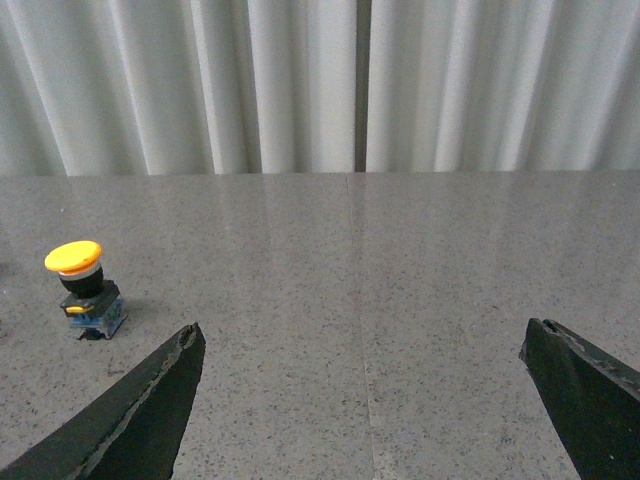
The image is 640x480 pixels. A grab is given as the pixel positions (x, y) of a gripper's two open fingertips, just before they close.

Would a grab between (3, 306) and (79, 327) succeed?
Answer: No

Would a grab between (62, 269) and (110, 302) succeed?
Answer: Yes

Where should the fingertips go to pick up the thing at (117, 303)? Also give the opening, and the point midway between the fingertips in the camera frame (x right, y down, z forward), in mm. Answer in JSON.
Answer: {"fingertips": [[50, 285], [120, 285]], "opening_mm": 57, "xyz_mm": [-186, 32, 313]}

